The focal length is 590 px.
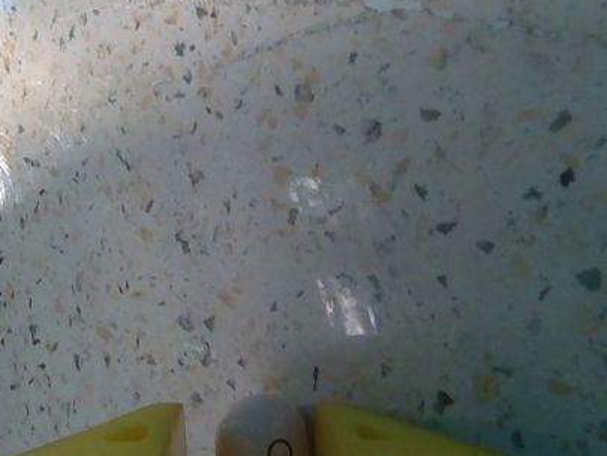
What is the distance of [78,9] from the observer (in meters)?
0.13

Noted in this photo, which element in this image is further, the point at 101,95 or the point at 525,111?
the point at 101,95

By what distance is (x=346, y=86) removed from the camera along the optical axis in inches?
3.69

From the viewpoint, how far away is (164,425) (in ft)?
0.26

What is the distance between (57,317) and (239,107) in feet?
0.23

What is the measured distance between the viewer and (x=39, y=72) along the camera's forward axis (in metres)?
0.14

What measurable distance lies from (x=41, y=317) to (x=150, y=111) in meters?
0.06

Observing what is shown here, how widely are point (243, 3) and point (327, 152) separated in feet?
0.11

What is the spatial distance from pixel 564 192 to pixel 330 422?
0.143ft

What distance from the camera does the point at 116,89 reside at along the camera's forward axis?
12.3 cm

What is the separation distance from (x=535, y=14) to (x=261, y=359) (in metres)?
0.07

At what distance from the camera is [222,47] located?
0.11 m

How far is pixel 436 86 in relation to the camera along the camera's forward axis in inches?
3.39

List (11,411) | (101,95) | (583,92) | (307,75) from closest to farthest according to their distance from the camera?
(583,92)
(307,75)
(101,95)
(11,411)

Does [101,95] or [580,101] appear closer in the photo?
[580,101]

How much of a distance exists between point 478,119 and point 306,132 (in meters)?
0.03

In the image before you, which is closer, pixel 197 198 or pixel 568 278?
pixel 568 278

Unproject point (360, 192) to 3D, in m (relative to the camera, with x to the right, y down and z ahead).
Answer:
(0.009, -0.006, 0.093)

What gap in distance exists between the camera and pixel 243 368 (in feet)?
0.35

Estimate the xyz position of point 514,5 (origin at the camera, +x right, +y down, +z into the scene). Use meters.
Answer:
(0.028, -0.030, 0.080)

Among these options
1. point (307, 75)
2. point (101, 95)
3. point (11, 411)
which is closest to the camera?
point (307, 75)

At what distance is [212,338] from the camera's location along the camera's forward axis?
110 mm

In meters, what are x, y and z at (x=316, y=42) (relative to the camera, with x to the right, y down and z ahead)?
(0.002, -0.030, 0.096)
